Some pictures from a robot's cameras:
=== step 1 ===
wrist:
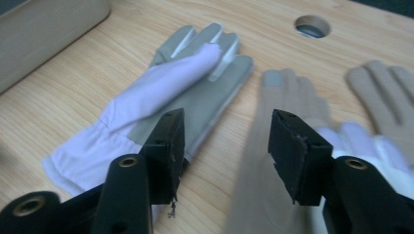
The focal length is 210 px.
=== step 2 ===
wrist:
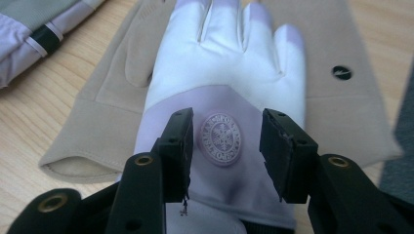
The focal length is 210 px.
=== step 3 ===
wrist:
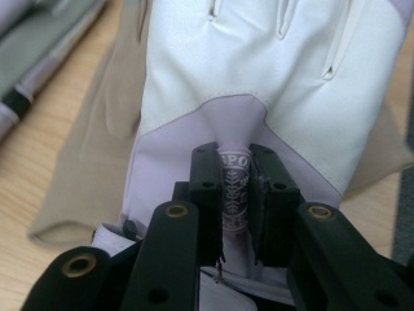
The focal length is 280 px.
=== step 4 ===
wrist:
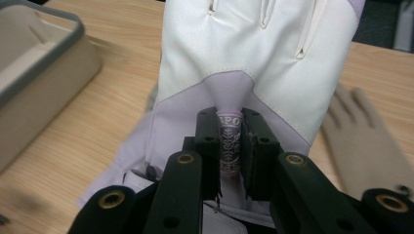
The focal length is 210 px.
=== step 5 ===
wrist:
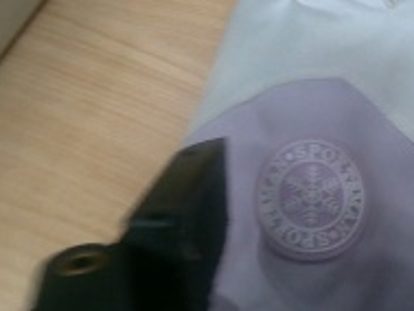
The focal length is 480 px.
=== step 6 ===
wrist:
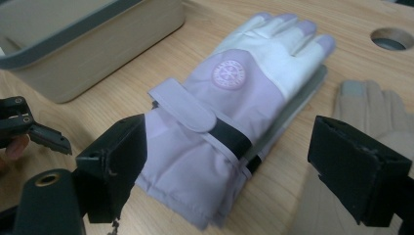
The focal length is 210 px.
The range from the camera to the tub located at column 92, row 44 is twenty-six centimetres.
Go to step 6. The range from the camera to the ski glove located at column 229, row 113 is eighteen centimetres.
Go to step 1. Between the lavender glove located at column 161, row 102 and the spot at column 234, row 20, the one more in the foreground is the lavender glove located at column 161, row 102.
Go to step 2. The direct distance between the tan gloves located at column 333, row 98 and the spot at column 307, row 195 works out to twelve centimetres.
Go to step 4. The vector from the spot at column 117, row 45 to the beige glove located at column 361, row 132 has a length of forty-four centimetres.
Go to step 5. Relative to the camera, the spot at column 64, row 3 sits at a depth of twenty-seven centimetres.
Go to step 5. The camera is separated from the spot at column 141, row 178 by twenty-one centimetres.
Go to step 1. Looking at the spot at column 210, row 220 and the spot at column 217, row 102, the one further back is the spot at column 217, row 102.
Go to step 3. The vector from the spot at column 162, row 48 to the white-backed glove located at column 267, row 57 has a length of four centimetres.
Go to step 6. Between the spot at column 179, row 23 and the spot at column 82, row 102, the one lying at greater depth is the spot at column 179, row 23.
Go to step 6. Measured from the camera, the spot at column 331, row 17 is thirty-two centimetres away.
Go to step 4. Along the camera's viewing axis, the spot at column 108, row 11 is forty-seven centimetres out.
